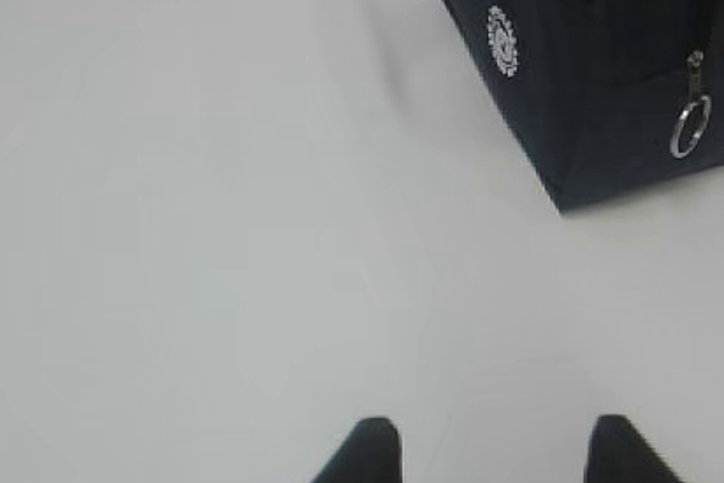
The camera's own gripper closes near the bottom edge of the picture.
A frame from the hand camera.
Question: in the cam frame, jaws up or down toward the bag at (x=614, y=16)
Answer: Up in the wrist-cam view.

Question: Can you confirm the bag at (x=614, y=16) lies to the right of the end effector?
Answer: Yes

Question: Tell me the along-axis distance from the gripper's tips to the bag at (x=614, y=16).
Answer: Approximately 270 mm.

